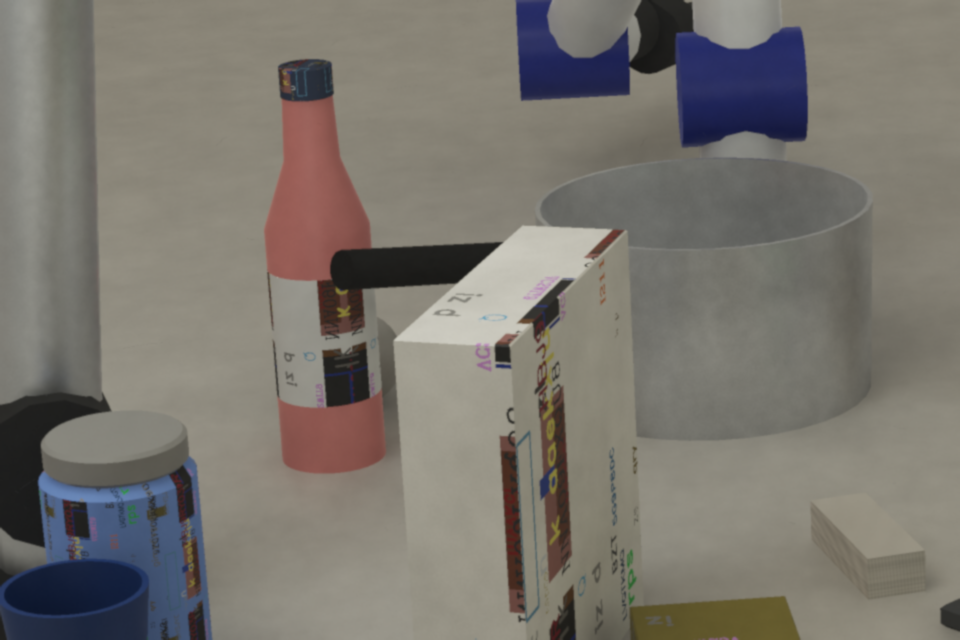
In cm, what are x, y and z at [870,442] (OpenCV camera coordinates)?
(22.2, 7.0, 175.8)

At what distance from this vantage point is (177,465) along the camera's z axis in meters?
1.44

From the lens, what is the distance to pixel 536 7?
2.23 m

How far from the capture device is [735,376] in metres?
1.76

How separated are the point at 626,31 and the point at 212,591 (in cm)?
74.1

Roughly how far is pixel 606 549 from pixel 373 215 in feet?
2.69

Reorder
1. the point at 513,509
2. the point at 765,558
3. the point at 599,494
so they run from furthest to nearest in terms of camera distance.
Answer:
1. the point at 765,558
2. the point at 599,494
3. the point at 513,509

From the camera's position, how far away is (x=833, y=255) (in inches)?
69.60

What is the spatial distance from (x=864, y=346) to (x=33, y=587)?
604mm

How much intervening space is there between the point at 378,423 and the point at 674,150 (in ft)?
2.25

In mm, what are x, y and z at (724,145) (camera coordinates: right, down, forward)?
(156, -111, 1975)

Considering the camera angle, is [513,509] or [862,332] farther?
[862,332]

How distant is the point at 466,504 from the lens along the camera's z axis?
1.36 metres

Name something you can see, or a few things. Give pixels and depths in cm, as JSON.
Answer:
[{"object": "pot", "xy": [713, 306], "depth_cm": 174.8}, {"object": "bottle", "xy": [307, 297], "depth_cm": 172.7}]

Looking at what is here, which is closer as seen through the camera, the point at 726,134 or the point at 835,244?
the point at 835,244

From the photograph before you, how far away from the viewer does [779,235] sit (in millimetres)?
1922

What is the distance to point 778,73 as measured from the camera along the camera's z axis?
195.1cm

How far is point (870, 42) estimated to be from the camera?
2.71m
